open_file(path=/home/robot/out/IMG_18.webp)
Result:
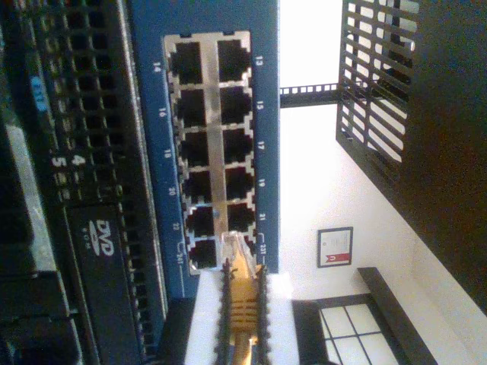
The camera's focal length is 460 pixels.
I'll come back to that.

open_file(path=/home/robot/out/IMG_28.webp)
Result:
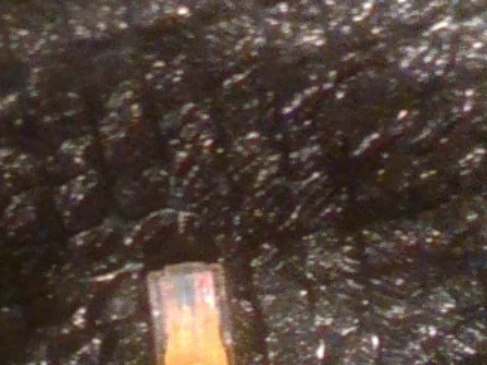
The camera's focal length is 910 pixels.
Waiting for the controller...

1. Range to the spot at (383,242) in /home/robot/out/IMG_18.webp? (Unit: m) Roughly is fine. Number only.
5.5
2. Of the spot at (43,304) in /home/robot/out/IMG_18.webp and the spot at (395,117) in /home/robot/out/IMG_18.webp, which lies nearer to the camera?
spot at (43,304) in /home/robot/out/IMG_18.webp
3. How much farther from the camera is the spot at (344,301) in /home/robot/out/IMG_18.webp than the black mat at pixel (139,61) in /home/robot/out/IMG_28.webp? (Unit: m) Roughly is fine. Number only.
5.5
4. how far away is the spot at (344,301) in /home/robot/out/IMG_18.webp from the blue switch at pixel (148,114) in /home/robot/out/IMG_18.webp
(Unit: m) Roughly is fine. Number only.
5.8
